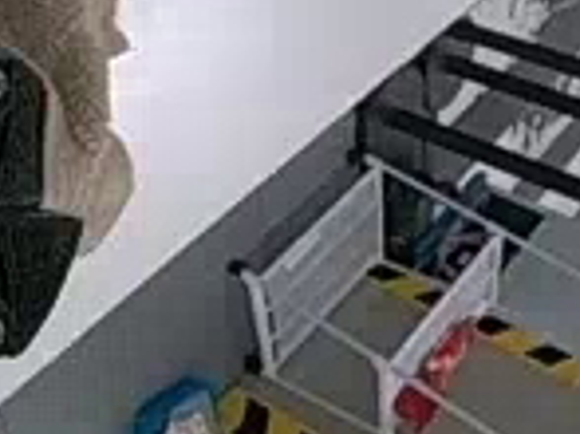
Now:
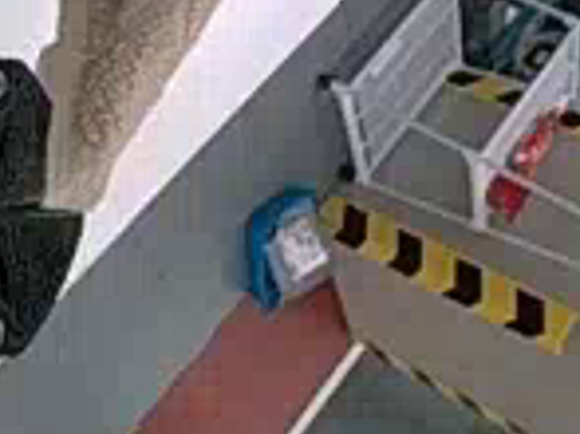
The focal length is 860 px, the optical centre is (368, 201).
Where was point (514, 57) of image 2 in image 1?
[437, 255]
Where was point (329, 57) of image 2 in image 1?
[243, 243]
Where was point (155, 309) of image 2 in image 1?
out of view
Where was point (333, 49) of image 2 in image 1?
[247, 236]
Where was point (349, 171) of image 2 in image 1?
[255, 363]
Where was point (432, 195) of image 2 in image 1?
[339, 398]
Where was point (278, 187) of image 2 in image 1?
[172, 379]
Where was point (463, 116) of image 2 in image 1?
[375, 320]
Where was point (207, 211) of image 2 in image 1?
[90, 402]
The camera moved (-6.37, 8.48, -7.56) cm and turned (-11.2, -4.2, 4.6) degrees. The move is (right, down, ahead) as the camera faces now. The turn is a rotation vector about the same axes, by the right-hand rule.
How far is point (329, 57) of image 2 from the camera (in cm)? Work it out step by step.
In image 1: (243, 243)
Lens distortion: small
With the camera's turn undone = (243, 243) rotated by (11.2, 4.2, -4.6) degrees = (303, 82)
Parallax in x = 303 - 329 = -26 px
Pixels from centre = 303 - 368 = -65 px
Depth = (focal length * move right - pixels from centre * move ahead) / parallax = (860 * (-6.37) - (-65) * (-7.56)) / (-26) = (-5478.2 - 491.4) / (-26) = -5969.6 / (-26) = 229.6 cm
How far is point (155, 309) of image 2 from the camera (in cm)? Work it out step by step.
In image 1: out of view, so can't triangulate
Depth by eye: about 205.3 cm
